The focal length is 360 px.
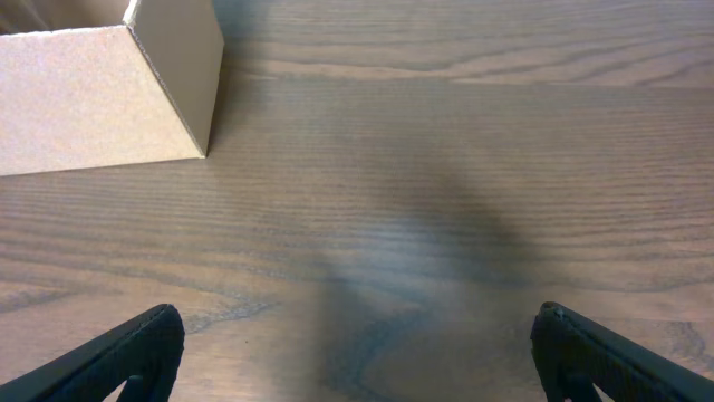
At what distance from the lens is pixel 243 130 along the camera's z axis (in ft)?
0.858

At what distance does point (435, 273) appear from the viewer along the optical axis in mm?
200

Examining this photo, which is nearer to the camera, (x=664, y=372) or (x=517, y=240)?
(x=664, y=372)

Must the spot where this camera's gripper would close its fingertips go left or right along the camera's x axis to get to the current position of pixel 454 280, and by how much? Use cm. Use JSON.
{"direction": "right", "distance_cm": 5.5}

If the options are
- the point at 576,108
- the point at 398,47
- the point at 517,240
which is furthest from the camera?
the point at 398,47

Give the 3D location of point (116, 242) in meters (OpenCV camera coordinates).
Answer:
(-0.142, 0.026, 0.215)

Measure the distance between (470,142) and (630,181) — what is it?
103 millimetres

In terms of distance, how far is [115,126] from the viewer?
8.48 inches

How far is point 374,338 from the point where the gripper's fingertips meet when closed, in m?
0.095

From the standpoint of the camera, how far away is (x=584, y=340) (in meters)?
0.074

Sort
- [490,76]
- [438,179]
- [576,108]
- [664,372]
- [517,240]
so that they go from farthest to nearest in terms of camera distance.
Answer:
1. [490,76]
2. [576,108]
3. [438,179]
4. [517,240]
5. [664,372]

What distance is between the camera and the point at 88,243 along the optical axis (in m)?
0.215

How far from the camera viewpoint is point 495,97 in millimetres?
273

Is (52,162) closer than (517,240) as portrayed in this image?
No

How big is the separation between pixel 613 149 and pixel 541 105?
0.184ft

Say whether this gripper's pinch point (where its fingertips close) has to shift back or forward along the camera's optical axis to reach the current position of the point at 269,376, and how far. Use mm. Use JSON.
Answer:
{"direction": "forward", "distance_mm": 80}

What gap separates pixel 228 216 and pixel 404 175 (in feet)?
0.375

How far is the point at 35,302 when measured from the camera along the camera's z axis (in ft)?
0.646

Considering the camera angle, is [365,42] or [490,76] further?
[365,42]

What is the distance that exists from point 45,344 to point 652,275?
32.4 cm

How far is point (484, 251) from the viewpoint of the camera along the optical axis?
0.676ft

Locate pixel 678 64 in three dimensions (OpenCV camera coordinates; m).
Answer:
(0.261, -0.109, 0.288)

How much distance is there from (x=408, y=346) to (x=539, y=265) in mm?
87

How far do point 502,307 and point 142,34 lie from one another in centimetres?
22.9

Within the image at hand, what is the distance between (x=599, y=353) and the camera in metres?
0.070

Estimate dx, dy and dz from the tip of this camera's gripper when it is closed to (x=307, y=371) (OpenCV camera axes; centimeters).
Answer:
(-2.2, 4.9, 8.0)

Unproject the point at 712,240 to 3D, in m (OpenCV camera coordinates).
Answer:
(0.205, 0.024, 0.206)
